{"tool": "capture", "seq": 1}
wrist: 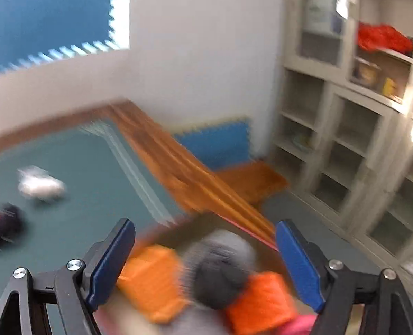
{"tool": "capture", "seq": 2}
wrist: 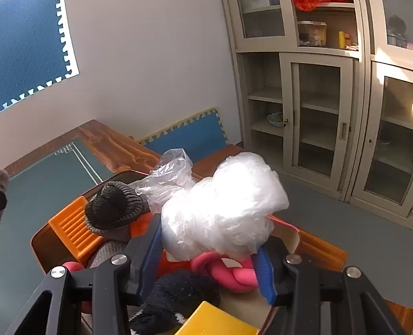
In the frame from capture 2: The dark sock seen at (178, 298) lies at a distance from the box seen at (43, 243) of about nineteen centimetres.
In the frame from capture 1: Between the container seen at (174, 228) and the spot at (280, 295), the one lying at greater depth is the container seen at (174, 228).
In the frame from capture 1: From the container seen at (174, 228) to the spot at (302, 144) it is one hundred forty centimetres.
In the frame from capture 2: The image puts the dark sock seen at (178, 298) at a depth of thirteen centimetres.
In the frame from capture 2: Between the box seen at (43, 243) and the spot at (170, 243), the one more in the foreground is the spot at (170, 243).
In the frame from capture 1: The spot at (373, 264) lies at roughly ninety-four centimetres from the camera.
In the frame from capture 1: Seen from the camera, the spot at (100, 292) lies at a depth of six centimetres.
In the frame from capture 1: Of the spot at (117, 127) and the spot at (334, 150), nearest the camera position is the spot at (117, 127).
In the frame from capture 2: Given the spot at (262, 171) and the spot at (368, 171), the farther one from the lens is the spot at (368, 171).
